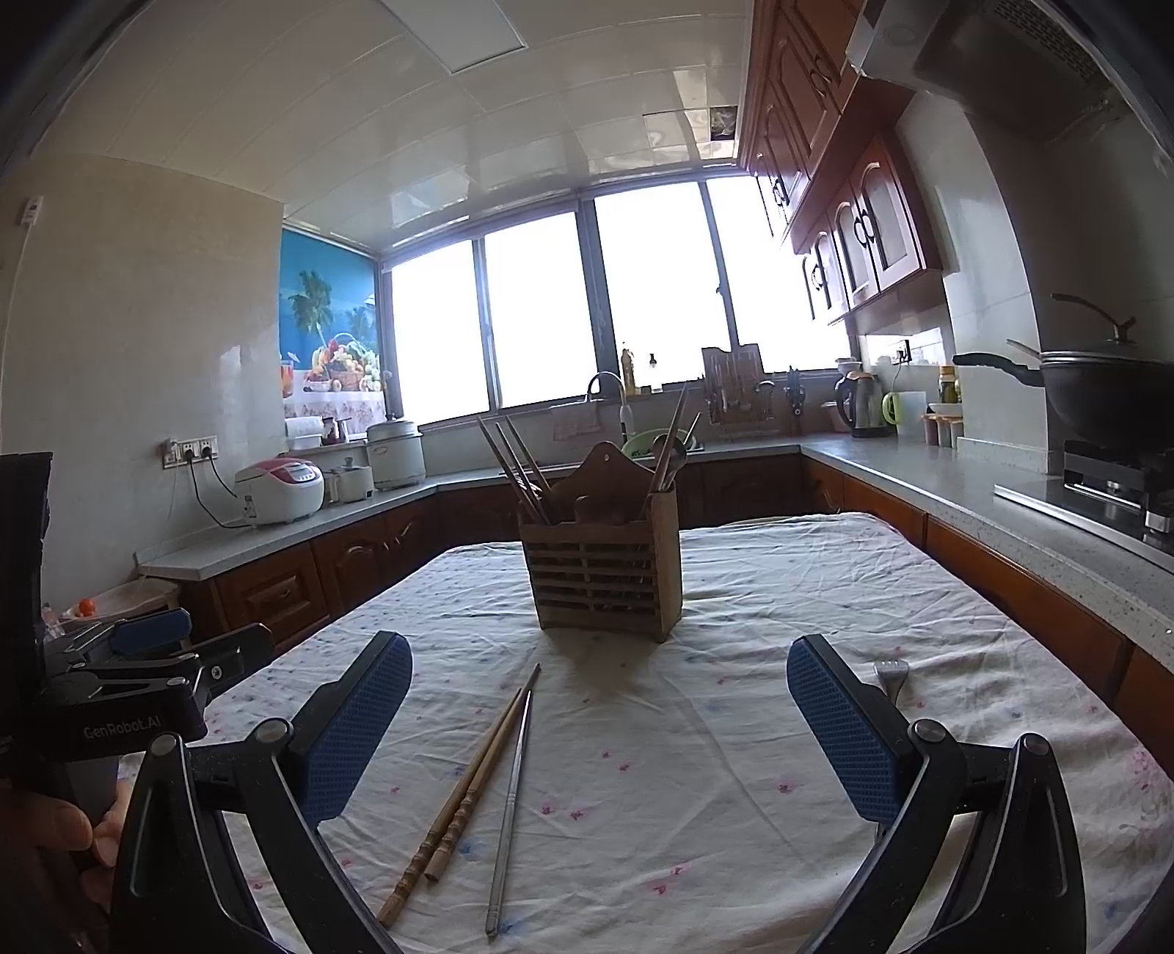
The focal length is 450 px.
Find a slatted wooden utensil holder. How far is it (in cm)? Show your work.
Position in the image: (593, 574)
Endpoints: (533, 594), (680, 562)
Apparent size = sqrt((680 - 533)^2 + (594 - 562)^2) = 150 px
True size ≈ 15.7 cm
Distance = focal length * true size / apparent size = 450 * 15.7 / 150 = 47.1 cm
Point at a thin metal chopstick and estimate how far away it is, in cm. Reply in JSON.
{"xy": [523, 730], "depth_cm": 29.4}
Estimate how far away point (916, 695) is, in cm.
23.9
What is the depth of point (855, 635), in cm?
34.3
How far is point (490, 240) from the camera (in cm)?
232.3
